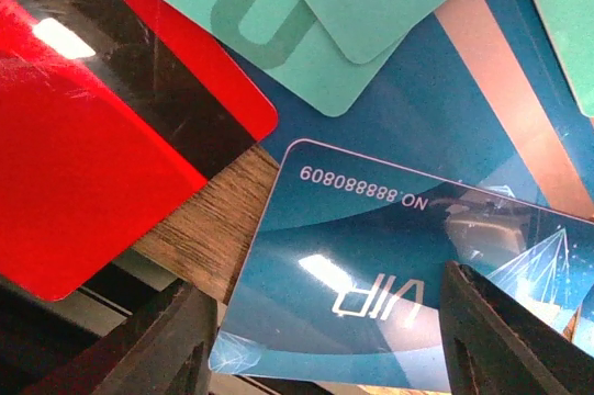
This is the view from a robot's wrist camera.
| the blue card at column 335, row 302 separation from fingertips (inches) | 0.2 |
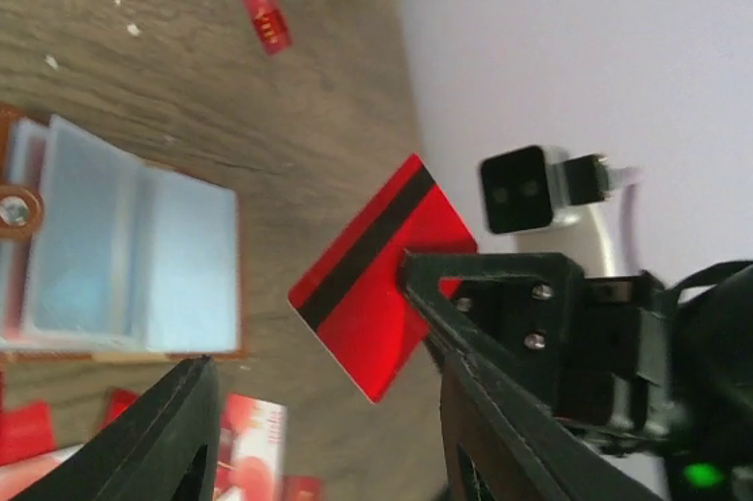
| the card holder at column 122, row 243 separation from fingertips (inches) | 7.2 |
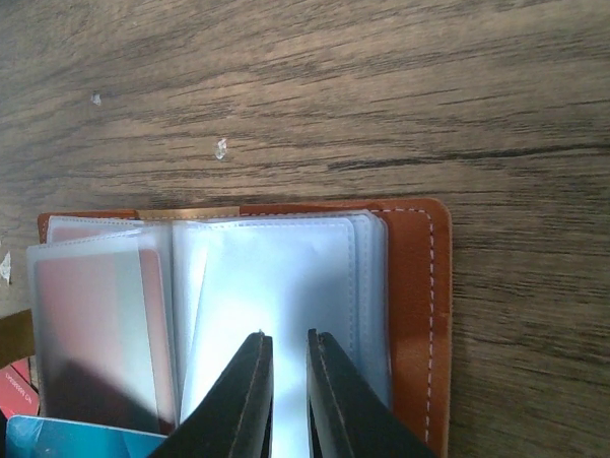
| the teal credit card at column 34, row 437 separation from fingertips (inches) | 3.4 |
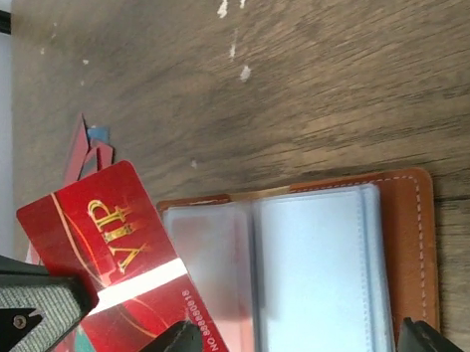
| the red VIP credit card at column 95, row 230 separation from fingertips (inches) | 3.7 |
